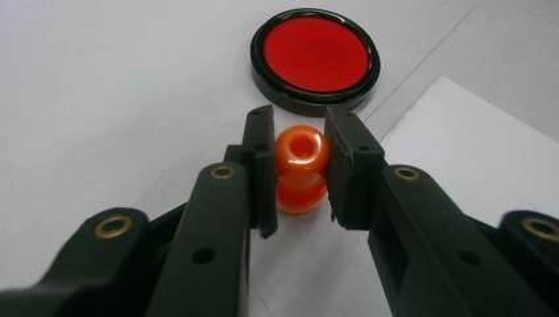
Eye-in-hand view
less depth (pixel x=410, y=300 vs pixel x=195, y=79) - pixel x=410, y=300
less depth (pixel x=179, y=304 vs pixel x=317, y=106) - pixel x=179, y=304
estimated depth of pixel x=514, y=196 - 134 millimeters
pixel x=386, y=145 depth - 141 millimeters
lens-to-pixel x=360, y=58 distance - 150 millimeters
